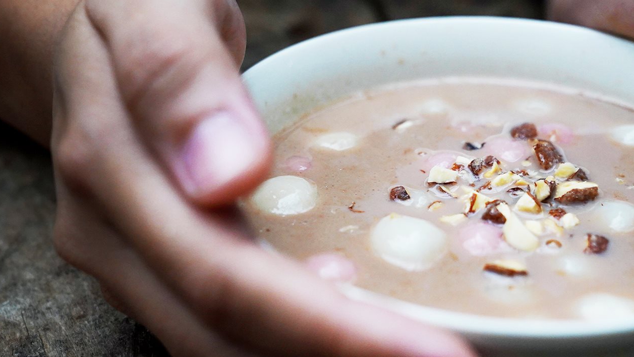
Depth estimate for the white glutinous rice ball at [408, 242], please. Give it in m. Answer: ~0.255 m.
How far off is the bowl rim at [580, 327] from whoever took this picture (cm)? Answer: ~20.6 cm.
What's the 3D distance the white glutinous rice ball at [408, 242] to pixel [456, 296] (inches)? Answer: ~0.7 in.
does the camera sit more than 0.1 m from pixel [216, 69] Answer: Yes.
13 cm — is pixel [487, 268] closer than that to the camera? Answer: No.
